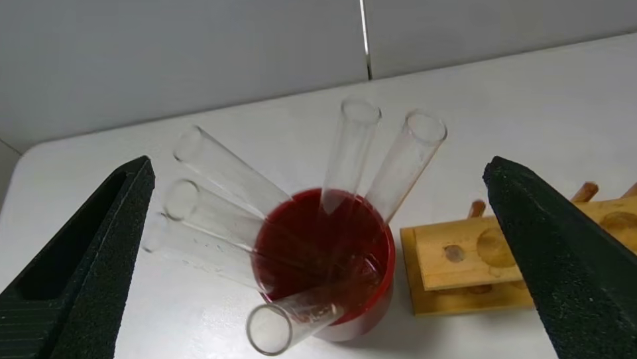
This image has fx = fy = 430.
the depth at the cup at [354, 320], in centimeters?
Depth: 23.1 cm.

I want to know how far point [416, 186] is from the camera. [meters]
The depth is 0.357 m.

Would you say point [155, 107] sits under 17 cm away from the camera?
no

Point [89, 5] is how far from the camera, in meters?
That's 0.318 m.

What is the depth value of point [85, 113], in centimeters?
42.8 cm from the camera.

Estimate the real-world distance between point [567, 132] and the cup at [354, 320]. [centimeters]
Around 24.7 cm, point to point.

